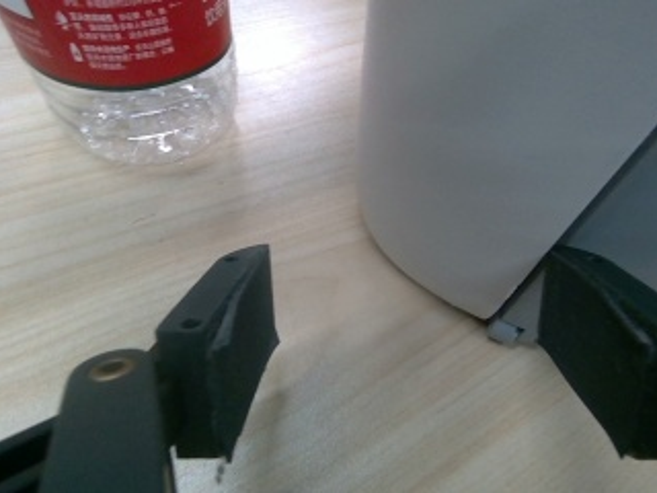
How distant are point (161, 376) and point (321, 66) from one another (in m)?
0.174

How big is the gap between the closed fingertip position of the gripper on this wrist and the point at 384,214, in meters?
0.029

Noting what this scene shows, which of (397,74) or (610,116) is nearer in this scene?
(610,116)

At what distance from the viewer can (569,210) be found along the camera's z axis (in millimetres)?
78

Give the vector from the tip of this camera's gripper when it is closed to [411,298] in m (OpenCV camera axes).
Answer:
(0.008, 0.009, 0.030)

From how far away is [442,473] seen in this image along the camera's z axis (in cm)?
11.4

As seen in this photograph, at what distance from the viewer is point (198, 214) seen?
0.156 metres

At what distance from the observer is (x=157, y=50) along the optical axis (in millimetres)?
128

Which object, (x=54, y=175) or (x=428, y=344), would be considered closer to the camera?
(x=428, y=344)

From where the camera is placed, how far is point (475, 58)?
6.8cm

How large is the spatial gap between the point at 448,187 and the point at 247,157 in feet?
0.313

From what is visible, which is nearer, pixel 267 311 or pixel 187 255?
pixel 267 311

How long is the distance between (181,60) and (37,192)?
7.0cm

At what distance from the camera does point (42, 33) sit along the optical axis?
0.120 m

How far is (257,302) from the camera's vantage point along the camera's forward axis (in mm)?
92

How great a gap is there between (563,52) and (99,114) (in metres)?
0.132

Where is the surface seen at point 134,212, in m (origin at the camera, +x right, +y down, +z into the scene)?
(-0.065, -0.011, 0.155)

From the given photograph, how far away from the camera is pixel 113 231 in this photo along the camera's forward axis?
0.494 ft

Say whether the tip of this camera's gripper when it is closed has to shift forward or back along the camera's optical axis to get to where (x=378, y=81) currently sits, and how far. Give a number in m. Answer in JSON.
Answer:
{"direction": "back", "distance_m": 0.021}

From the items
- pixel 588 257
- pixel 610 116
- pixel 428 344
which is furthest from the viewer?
pixel 428 344

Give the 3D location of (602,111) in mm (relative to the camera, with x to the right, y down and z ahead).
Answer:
(41, -20, 63)

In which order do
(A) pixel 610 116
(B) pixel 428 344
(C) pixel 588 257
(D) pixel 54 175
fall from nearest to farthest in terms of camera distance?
1. (A) pixel 610 116
2. (C) pixel 588 257
3. (B) pixel 428 344
4. (D) pixel 54 175

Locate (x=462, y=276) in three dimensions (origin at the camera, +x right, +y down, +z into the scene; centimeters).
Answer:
(3.9, 0.9, 12.5)

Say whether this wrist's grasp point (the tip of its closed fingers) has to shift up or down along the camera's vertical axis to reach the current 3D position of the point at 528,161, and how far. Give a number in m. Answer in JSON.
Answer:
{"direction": "up", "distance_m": 0.022}

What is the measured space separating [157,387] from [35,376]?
0.082m

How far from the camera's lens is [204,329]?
0.228 feet

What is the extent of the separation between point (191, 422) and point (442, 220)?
7.6 cm
